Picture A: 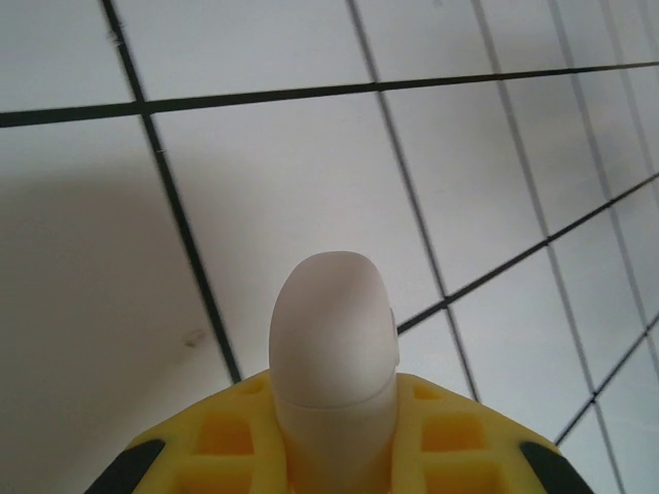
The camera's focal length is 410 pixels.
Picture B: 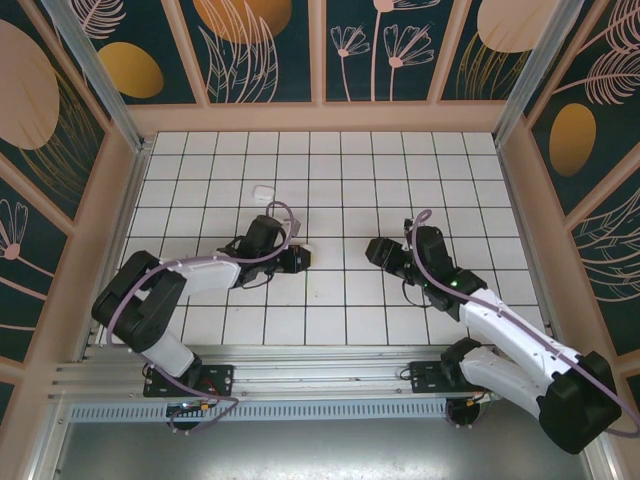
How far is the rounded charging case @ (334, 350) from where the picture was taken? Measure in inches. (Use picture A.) roughly 2.3 inches
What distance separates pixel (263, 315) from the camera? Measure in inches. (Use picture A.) roughly 5.3 inches
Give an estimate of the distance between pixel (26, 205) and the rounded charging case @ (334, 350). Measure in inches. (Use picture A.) roughly 3.6 inches
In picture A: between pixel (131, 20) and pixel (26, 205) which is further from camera pixel (131, 20)
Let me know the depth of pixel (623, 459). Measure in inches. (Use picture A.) roughly 10.1 inches
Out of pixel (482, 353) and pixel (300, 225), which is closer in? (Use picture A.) pixel (300, 225)
